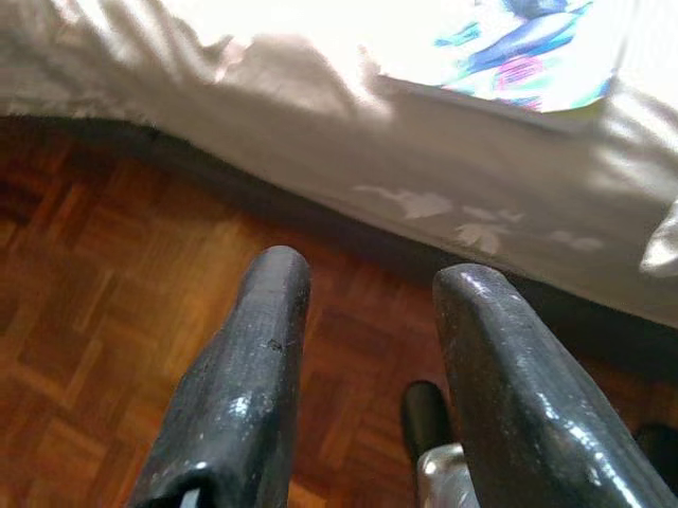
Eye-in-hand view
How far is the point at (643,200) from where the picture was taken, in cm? Close to 28.9 centimeters.
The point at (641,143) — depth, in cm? Looks like 27.7 centimeters.
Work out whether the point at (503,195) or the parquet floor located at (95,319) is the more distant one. It's the parquet floor located at (95,319).
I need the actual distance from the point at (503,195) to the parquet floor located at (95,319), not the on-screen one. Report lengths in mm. They're about 823 millimeters apart.
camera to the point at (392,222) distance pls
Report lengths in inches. Its depth is about 19.0 inches.
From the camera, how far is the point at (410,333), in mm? Its depth is about 717 millimeters.
